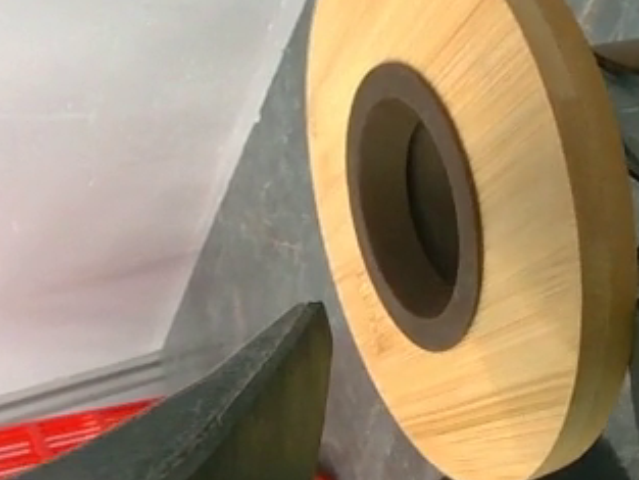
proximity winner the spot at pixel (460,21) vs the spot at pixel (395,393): the spot at pixel (460,21)
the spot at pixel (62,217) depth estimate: 0.732 meters
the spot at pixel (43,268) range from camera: 0.803 meters
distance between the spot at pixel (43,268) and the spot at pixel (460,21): 0.702 meters
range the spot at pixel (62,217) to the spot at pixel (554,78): 0.643 meters
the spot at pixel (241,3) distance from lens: 0.551 meters
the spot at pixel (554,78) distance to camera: 0.132 meters
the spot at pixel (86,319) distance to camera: 0.941 meters
